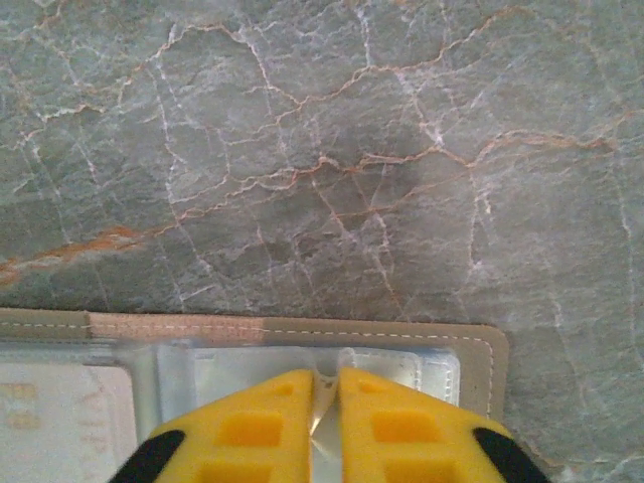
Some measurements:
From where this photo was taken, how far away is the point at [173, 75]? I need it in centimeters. Approximately 9.0 centimeters.
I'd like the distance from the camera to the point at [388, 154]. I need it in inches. About 3.5 inches.
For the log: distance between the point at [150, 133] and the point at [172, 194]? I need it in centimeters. About 1.5 centimeters, straight-line.
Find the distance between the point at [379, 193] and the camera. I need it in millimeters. Depth: 91 millimeters.
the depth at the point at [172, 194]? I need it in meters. The camera is 0.094 meters from the point at [172, 194].
